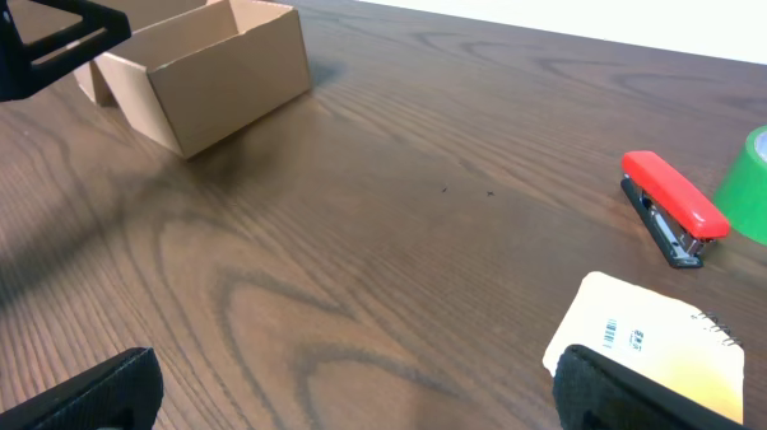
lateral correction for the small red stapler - right
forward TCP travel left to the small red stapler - 16.7 centimeters
